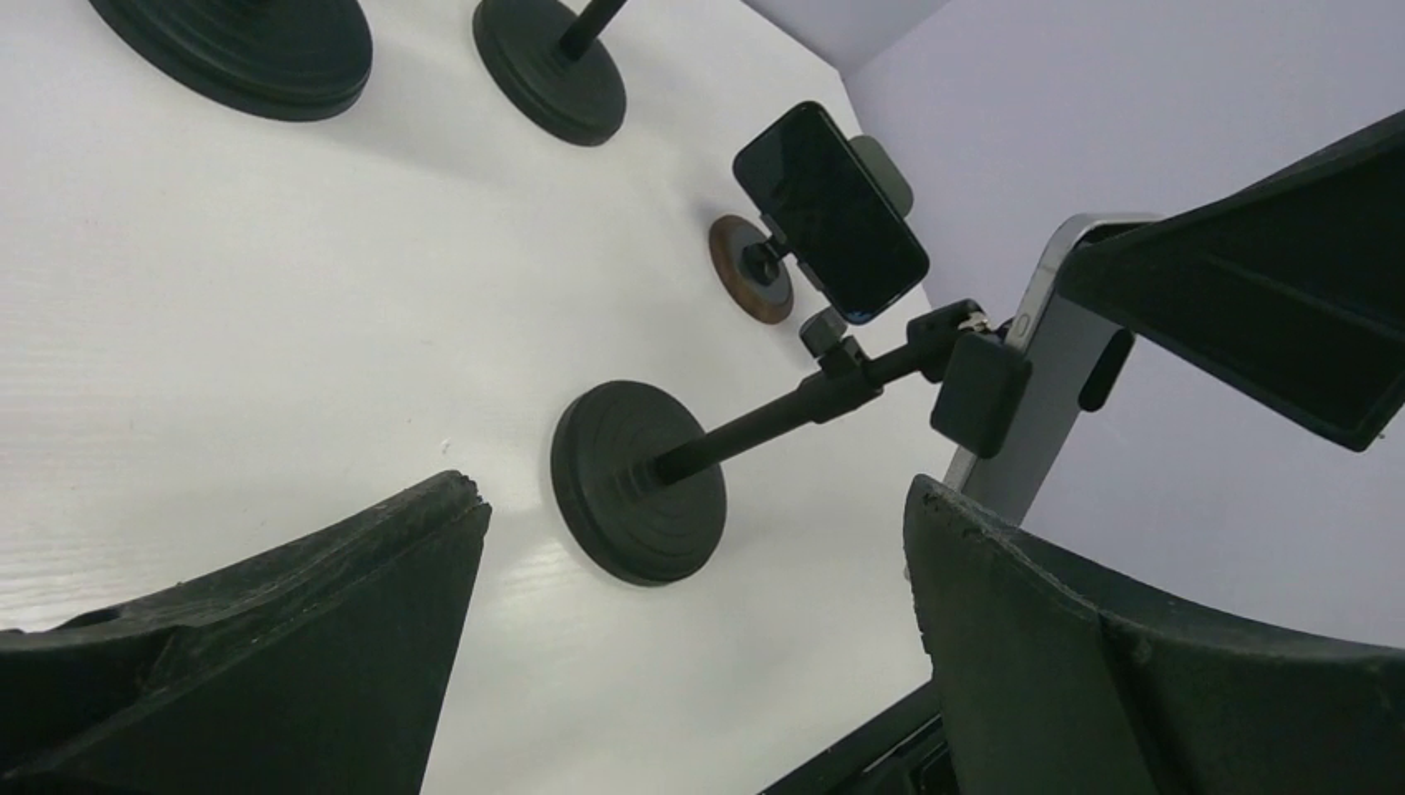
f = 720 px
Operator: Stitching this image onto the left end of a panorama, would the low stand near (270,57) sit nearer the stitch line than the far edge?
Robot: no
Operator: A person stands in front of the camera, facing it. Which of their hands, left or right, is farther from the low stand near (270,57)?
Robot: left
